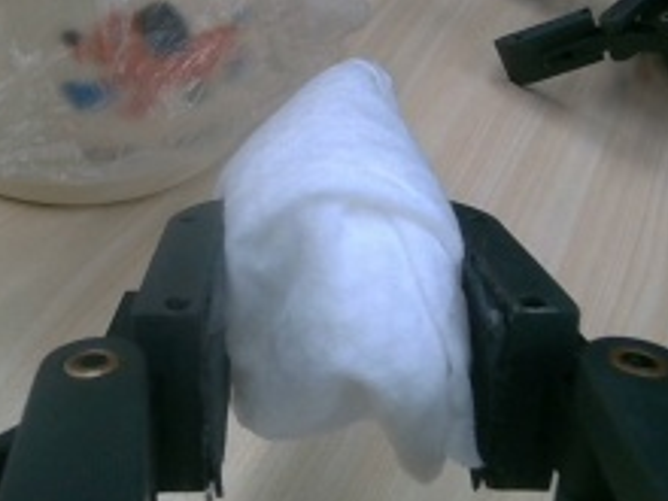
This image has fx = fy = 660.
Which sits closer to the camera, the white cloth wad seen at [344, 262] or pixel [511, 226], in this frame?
The white cloth wad seen at [344, 262].
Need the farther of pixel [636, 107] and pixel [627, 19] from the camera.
Pixel [636, 107].
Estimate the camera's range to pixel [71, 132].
About 16.1cm.
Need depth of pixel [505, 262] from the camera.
About 8.7cm.
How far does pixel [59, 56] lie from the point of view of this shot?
About 14.2cm.
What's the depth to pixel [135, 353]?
About 6.8cm.
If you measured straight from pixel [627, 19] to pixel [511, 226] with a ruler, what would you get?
About 9.7cm.
